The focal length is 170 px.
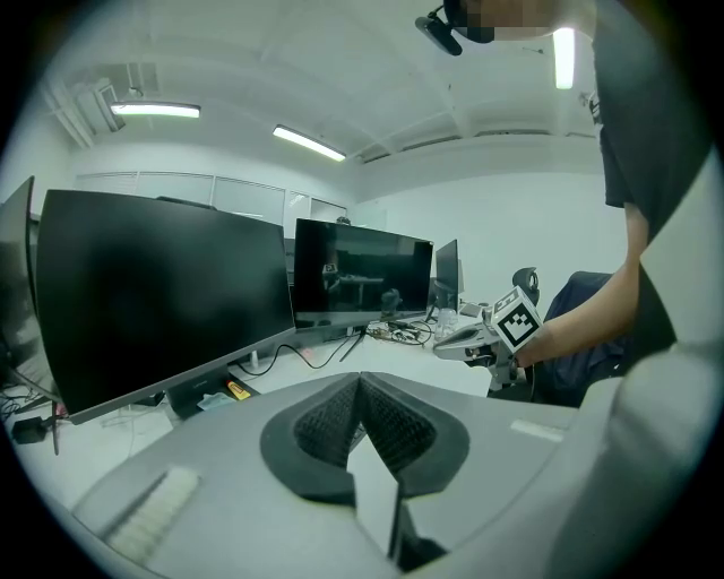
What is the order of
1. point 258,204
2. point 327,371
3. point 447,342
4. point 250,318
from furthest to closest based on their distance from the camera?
point 258,204
point 327,371
point 250,318
point 447,342

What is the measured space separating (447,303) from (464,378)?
433 millimetres

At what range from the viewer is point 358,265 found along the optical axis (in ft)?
1.970

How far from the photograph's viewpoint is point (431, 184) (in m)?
2.620

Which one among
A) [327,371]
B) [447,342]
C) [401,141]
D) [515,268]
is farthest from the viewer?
[401,141]

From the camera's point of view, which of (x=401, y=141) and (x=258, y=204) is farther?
(x=401, y=141)

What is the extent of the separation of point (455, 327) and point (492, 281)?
216.8cm

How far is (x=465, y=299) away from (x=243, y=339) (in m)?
2.739

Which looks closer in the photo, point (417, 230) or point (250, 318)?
point (250, 318)

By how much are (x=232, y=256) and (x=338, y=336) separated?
534mm

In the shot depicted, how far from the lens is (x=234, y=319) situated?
0.317 metres

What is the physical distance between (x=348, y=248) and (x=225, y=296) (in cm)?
39.3

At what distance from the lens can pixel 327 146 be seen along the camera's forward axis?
212.3 cm

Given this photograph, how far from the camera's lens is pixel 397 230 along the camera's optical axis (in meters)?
3.067

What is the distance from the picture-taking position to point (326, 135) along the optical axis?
262.1cm

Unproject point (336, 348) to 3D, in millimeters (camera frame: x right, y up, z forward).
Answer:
(-101, -237, 645)

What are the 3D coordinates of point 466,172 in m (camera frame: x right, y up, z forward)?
(1.713, 1.915, 2.225)

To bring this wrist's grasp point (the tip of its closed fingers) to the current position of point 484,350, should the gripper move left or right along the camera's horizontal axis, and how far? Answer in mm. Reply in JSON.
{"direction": "right", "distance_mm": 200}

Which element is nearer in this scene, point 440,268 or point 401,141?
point 440,268

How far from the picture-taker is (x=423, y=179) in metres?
2.706

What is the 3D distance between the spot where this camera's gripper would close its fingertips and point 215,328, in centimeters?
34.2

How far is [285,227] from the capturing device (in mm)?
2751

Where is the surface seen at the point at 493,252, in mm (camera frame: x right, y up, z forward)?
(1895, 521, 2081)

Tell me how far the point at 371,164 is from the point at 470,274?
3212mm

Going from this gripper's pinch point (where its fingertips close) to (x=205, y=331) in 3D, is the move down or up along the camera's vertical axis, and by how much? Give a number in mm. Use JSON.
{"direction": "down", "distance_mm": 29}

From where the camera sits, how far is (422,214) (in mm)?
2758

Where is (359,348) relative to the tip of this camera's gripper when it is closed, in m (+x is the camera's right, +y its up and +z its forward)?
(-0.021, -0.188, 0.550)
